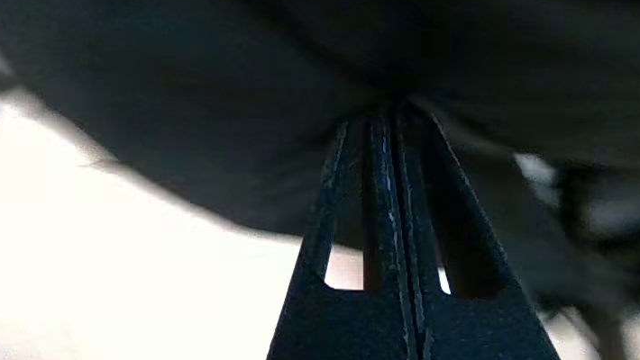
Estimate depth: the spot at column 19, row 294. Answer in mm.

Close to 843 mm.

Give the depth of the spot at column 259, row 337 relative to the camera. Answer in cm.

It's about 95.1 cm away.

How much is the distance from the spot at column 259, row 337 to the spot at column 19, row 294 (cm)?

35.5 cm

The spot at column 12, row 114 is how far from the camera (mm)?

Maybe 696 mm.

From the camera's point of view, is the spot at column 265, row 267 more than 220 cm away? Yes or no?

no

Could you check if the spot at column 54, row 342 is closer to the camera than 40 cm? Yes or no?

no

